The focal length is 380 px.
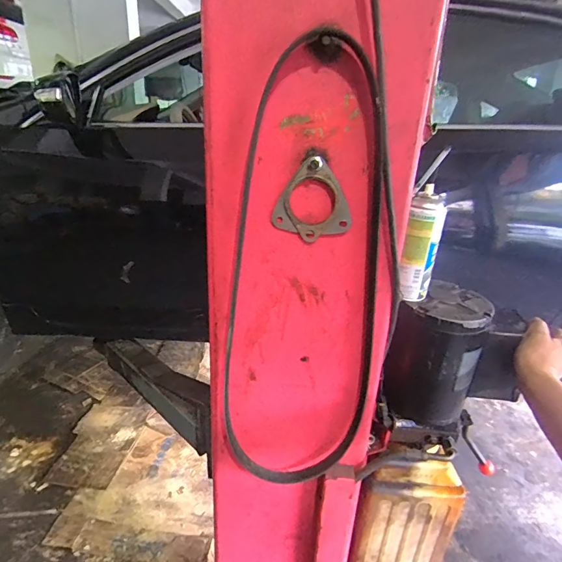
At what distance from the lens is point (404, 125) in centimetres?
49.2

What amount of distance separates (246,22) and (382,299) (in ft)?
1.307

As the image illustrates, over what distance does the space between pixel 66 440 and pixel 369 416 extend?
2096 millimetres

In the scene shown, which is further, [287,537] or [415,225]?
[287,537]

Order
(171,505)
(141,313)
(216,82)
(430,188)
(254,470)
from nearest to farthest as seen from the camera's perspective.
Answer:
1. (216,82)
2. (430,188)
3. (254,470)
4. (141,313)
5. (171,505)

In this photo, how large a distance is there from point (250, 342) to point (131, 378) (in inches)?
37.79

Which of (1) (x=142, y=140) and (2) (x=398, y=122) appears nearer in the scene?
(2) (x=398, y=122)

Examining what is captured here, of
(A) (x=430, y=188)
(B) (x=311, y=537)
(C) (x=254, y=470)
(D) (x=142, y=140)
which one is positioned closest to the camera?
(A) (x=430, y=188)

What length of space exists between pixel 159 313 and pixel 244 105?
1.282m

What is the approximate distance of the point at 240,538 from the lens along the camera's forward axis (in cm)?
79.6

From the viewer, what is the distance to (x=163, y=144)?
4.822 ft

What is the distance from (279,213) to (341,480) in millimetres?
486

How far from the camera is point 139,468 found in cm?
200.0

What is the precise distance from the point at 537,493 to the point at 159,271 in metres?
2.318

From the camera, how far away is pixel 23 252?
1.407 m

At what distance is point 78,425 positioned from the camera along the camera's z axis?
7.282 ft

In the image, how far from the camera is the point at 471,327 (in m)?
0.597

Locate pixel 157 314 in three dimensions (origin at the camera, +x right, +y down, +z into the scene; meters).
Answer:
(-0.526, 0.142, 1.627)

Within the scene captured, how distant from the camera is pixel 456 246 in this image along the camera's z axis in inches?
83.55

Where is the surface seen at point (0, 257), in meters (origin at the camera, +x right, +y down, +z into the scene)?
(-1.006, -0.083, 1.377)

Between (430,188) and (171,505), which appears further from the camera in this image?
(171,505)

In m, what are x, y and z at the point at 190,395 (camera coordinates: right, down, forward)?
(-0.277, 0.348, 1.170)

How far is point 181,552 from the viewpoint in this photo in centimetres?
159.9
